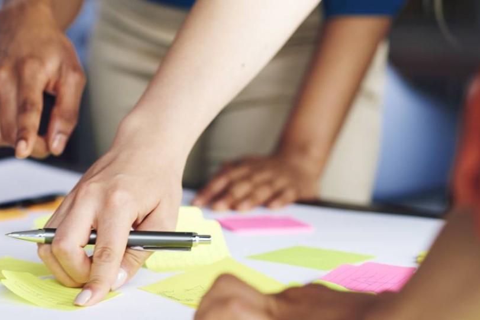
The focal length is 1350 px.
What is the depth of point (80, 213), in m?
0.829
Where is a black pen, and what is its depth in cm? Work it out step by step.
Position in the image: (132, 238)
Opposite edges: (7, 233), (210, 241)
Span in pixels = √((210 − 7)² + (241 − 233)²) = 203 px
Actual span ≈ 12.8 cm
Distance from the camera = focal length × actual span ÷ span in pixels = 1350 × 12.8 ÷ 203 = 85.1 cm
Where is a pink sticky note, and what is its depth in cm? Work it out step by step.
Position in the image: (264, 224)
Opposite edges: (218, 222), (311, 226)
Span in pixels = √((311 − 218)² + (226 − 222)²) = 93 px
Actual span ≈ 7.3 cm
Distance from the camera = focal length × actual span ÷ span in pixels = 1350 × 7.3 ÷ 93 = 106.0 cm
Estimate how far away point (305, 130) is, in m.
1.275
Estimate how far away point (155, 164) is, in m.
0.873
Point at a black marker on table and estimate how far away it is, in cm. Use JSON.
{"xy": [16, 204], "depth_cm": 110.5}
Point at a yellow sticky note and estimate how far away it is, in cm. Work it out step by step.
Position in the image: (206, 278)
Opposite edges: (141, 288), (286, 285)
Span in pixels = √((286 − 141)² + (288 − 285)²) = 145 px
Actual span ≈ 9.4 cm
Distance from the camera = focal length × actual span ÷ span in pixels = 1350 × 9.4 ÷ 145 = 87.5 cm
